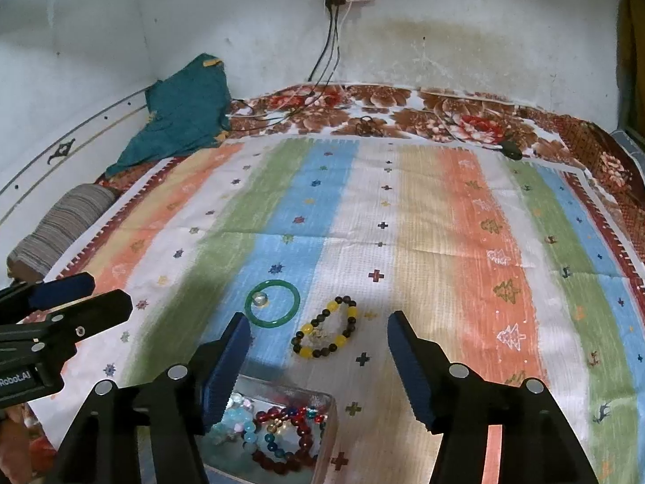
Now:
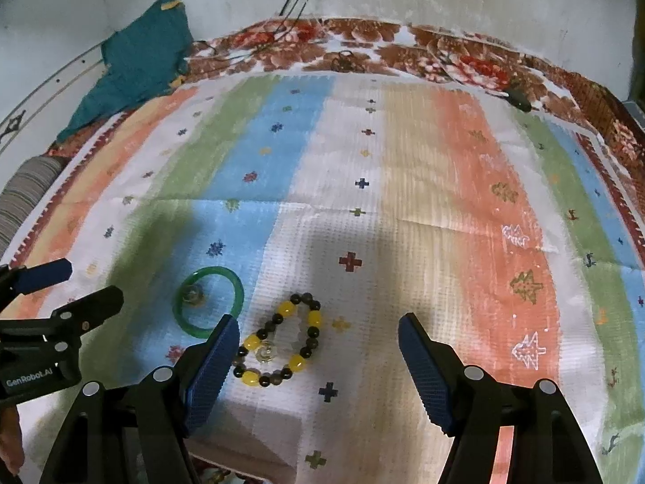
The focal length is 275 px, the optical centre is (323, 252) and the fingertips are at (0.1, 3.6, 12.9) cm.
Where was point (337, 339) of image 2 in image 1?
[368, 324]
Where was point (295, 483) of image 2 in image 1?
[338, 428]
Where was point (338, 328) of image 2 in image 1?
[369, 317]
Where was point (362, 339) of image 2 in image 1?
[386, 323]
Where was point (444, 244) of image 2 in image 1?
[442, 264]
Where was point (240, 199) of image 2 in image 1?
[294, 235]
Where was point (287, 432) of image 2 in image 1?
[333, 388]
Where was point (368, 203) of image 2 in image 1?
[388, 238]
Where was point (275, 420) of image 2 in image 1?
[323, 380]
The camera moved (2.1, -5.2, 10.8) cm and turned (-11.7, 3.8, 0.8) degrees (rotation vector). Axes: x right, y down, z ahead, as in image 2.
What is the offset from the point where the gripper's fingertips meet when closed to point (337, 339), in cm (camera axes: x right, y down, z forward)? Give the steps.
In image 1: (368, 324)
Lens distortion: small
Corrected for the turn = (368, 324) rotated by (11.7, -3.8, -0.8) degrees = (349, 265)
Shift in y = 265 − 339 = -74 px
Pixels from centre = 265 − 252 = 13 px
Depth = (focal length × move down − pixels from centre × move ahead) / shift = (275 × (-5.2) − 13 × 10.8) / (-74) = (-1430 − 140.4) / (-74) = -1570.4 / (-74) = 21.2 cm
Right of the camera ≈ 1.1 cm
Down from the camera ≈ 7.0 cm
From the fingertips = (right, down, depth) − fingertips = (1.1, 7.0, 21.2) − (0.1, 3.6, 12.9) = (1.0, 3.4, 8.3) cm
Between the fingers? no
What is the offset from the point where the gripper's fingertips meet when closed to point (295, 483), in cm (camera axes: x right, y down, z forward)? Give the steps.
In image 1: (338, 428)
Lens distortion: too large to triangulate
Depth ≈ 14.9 cm
Right of the camera ≈ -2.0 cm
Down from the camera ≈ 17.2 cm
From the fingertips = (right, down, depth) − fingertips = (-2.0, 17.2, 14.9) − (0.1, 3.6, 12.9) = (-2.1, 13.6, 2.0) cm
Between the fingers? no
